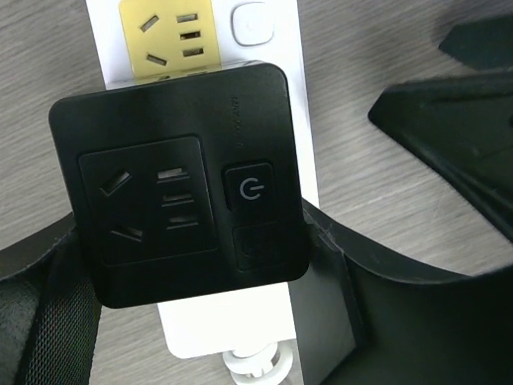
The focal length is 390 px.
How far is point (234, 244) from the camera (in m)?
0.102
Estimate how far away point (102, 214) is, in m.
0.100
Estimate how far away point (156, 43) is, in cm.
14.6
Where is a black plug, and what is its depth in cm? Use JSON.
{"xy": [179, 167], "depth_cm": 9.7}
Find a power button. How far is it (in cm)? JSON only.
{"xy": [250, 183], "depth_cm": 9.9}
